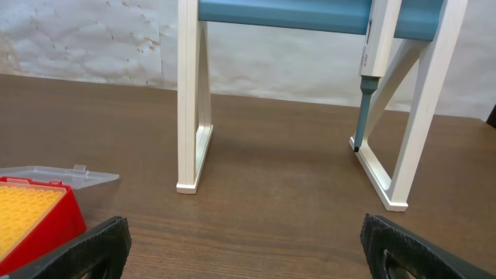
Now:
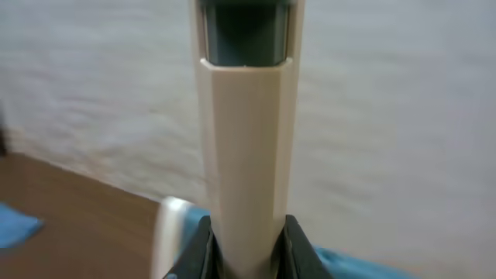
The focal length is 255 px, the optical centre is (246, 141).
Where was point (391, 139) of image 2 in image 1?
out of view
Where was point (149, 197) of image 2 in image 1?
[90, 80]
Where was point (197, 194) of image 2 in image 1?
[149, 63]
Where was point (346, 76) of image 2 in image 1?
out of view
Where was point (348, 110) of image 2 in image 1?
out of view
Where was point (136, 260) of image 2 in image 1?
[101, 120]
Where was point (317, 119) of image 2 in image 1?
out of view
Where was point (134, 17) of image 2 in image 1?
out of view
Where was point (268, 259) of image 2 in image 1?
moved
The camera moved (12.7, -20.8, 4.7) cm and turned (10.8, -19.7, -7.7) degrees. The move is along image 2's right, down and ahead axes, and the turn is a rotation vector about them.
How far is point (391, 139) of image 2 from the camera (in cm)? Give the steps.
Same point in image 1: out of view, so can't triangulate
Depth ~ 41.1 cm
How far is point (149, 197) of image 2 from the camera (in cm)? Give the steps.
Same point in image 1: (90, 80)
Lens distortion: small
Without the rotation = (90, 80) rotated by (-10.8, 19.7, 7.7) degrees = (200, 122)
Shift in y = 122 - 197 = -75 px
Pixels from centre = 122 - 141 = -19 px
Depth = (focal length * move down - pixels from centre * move ahead) / shift = (255 * (-20.8) - (-19) * 4.7) / (-75) = (-5304 - (-89.3)) / (-75) = -5214.7 / (-75) = 69.5 cm
